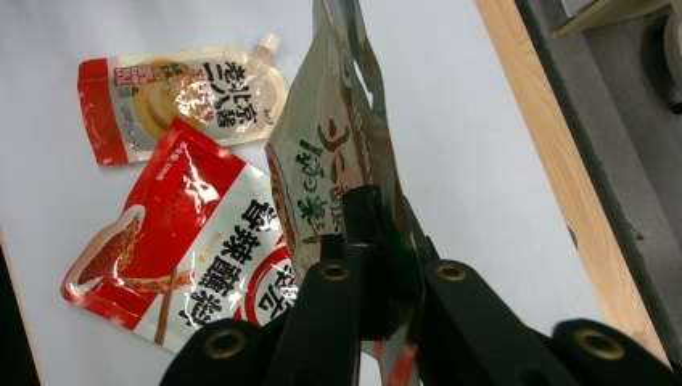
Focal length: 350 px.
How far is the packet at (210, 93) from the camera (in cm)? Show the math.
True size ≈ 16.2 cm
Endpoints: (84, 115), (285, 81)
Size in pixels = √((285 - 84)² + (115 - 81)²) = 204 px
Depth = focal length × true size / size in pixels = 350 × 16.2 / 204 = 27.8 cm
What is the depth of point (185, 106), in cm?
28.5
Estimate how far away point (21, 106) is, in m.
0.266
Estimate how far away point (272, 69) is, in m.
0.320
